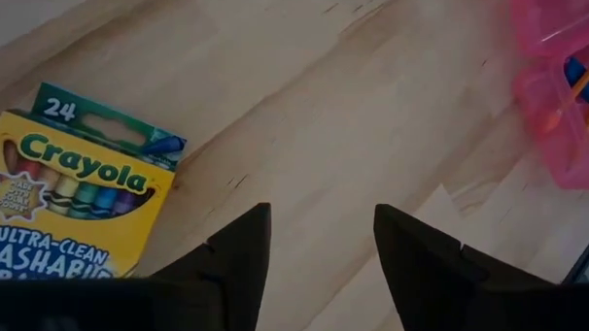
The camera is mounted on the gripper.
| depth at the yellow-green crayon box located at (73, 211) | 5.4 inches |
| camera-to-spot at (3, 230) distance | 5.1 inches |
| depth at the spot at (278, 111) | 7.8 inches |
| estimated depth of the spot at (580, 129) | 10.3 inches |
